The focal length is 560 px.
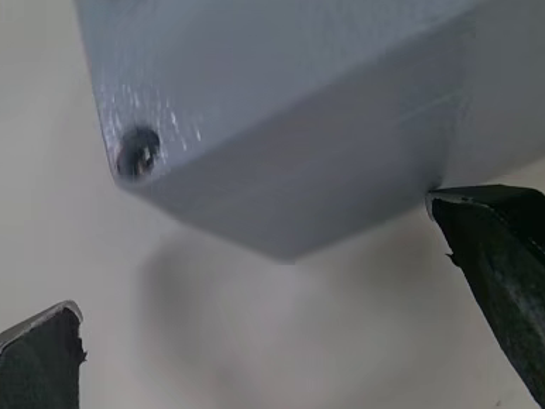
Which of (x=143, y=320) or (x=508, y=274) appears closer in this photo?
(x=508, y=274)

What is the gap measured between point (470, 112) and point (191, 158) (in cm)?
3.9

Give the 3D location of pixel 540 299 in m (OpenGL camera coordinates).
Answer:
(0.034, -0.012, -0.075)

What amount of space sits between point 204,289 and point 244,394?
0.076 feet

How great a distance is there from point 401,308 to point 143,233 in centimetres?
5.8

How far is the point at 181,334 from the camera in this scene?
11.3 cm

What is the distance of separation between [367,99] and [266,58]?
0.043 ft

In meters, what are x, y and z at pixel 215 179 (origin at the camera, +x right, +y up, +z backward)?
(-0.008, 0.003, -0.074)

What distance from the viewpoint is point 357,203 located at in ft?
0.317

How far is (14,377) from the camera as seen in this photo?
7.6 centimetres

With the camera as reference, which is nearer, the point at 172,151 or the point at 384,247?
the point at 172,151

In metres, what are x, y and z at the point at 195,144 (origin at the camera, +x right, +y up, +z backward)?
(-0.010, 0.007, -0.069)

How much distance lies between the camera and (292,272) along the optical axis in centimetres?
11.3

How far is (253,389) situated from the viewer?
10.6 cm

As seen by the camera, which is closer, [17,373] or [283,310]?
[17,373]

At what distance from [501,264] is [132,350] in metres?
0.071

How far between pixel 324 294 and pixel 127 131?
5.4 centimetres

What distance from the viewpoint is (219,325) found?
0.368 feet

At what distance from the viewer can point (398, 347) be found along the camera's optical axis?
0.329 ft

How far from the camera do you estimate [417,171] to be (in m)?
0.093

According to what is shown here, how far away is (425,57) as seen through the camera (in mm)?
65
